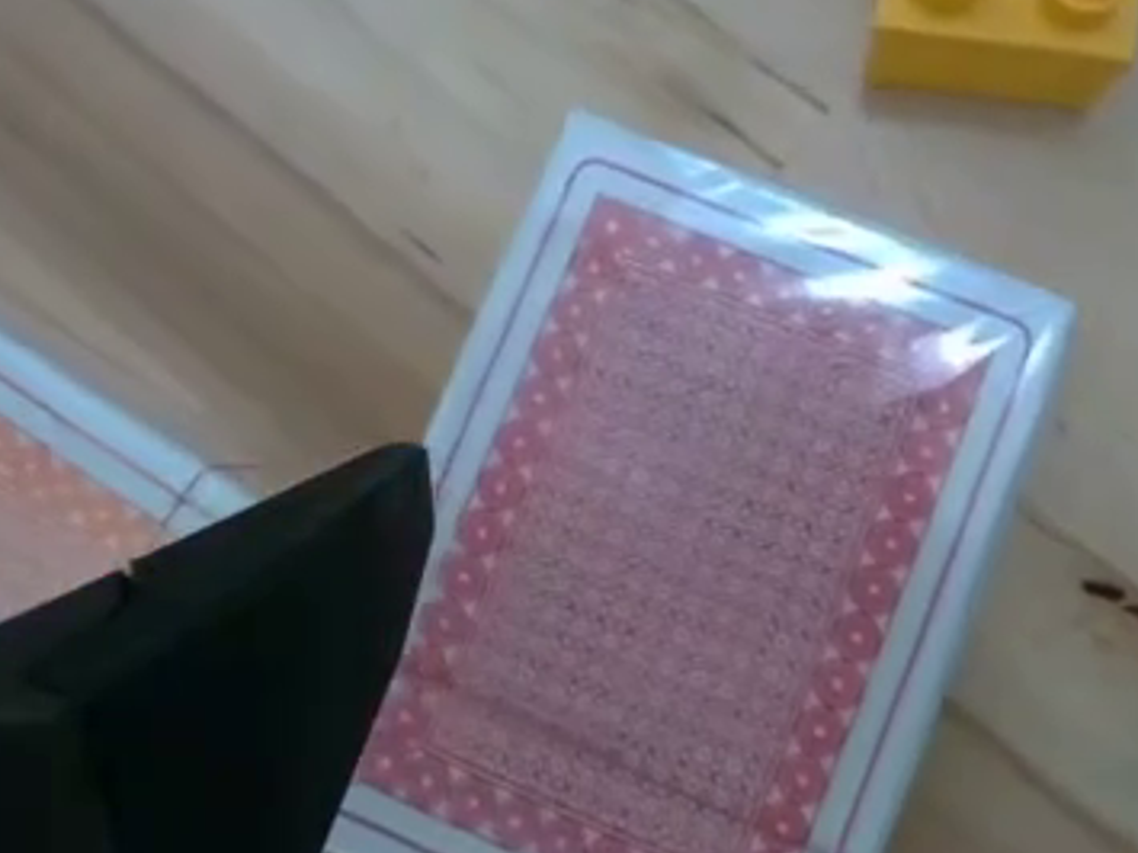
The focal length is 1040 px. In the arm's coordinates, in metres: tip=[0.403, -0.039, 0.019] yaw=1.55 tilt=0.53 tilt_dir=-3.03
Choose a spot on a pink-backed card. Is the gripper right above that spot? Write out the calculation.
Pink-backed card: pixel (735, 421)
Going straight down, the gripper lands at: (817, 492)
Offset right in the picture ≈ -0.009 m
Offset up in the picture ≈ 0.008 m
Picture right, in the arm's axes = (cos(yaw), sin(yaw)) = (cos(1.55), sin(1.55)) = (0.021, 1.000)
Picture up, in the arm's axes = (-sin(yaw), cos(yaw)) = (-1.000, 0.021)
Move = offset right * picture right + offset up * picture up = -0.009 * (0.021, 1.000) + 0.008 * (-1.000, 0.021) = (-0.008, -0.009) m
Goal = tip + move = (0.403, -0.039) + (-0.008, -0.009) = (0.395, -0.048) m
Distance to move = sqrt((-0.008)^2 + (-0.009)^2) = 0.012 m
Lined up (within 0.02 m)? 0.012 < 0.02, so yes
